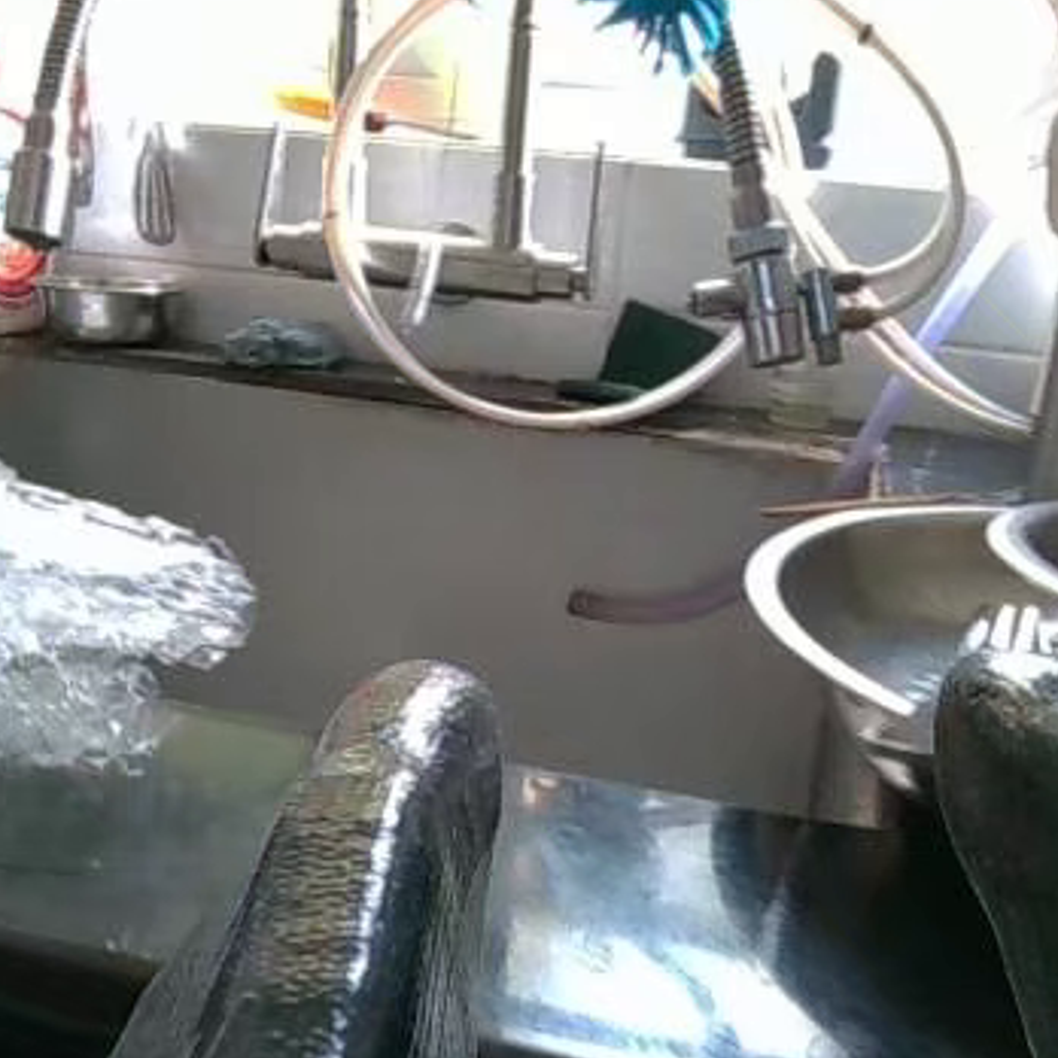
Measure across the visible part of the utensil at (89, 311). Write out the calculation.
True size: about 6.9 cm
Edges: (47, 311), (168, 311)
Size in pixels = 168 - 47 = 121 px
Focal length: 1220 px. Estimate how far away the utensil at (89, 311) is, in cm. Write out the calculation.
Depth = focal length * true size / size in pixels = 1220 * 6.9 / 121 = 69.6 cm
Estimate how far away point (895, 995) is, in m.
0.17
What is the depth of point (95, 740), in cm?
19.3
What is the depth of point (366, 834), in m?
0.07
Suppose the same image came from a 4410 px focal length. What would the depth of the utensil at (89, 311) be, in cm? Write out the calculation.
Depth = focal length * true size / size in pixels = 4410 * 6.9 / 121 = 251.5 cm
